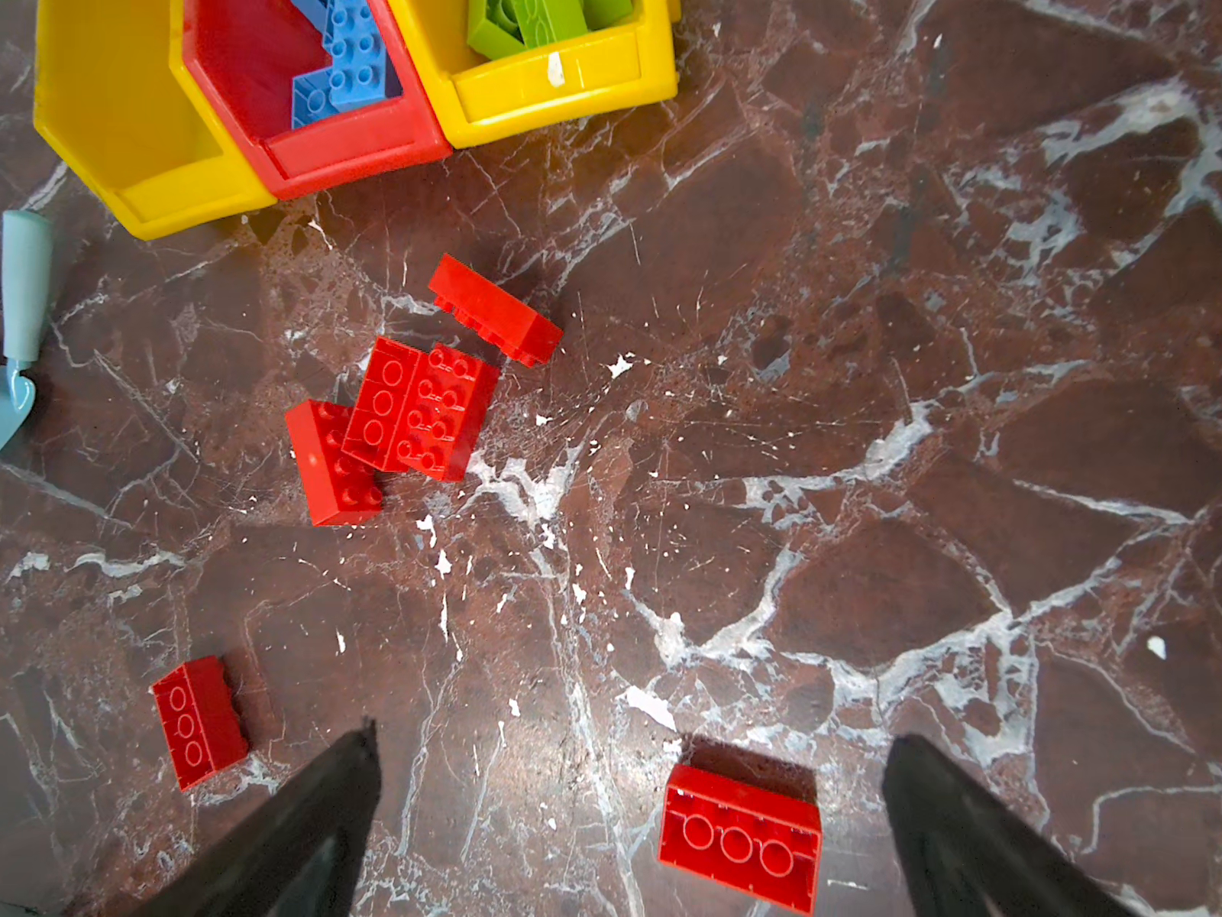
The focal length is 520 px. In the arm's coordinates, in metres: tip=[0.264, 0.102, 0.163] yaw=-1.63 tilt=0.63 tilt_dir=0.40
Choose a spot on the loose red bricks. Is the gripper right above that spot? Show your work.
Loose red bricks: at (418, 407)
Spot straight below the gripper: (729, 609)
Gap right in the image ≈ -0.161 m
Gap up in the image ≈ 0.095 m
Image right, in the arm's axes = (cos(yaw), sin(yaw)) = (cos(-1.63), sin(-1.63)) = (-0.059, -0.998)
Image up, in the arm's axes = (-sin(yaw), cos(yaw)) = (0.998, -0.059)
Move = gap right · image right + gap up · image up = -0.161 · (-0.059, -0.998) + 0.095 · (0.998, -0.059) = (0.104, 0.155) m
Goal = tip + move = (0.264, 0.102) + (0.104, 0.155) = (0.368, 0.257) m
Length of the move = √(0.104² + 0.155²) = 0.187 m
Lined up (within 0.02 m)? 0.187 ≥ 0.02, so no
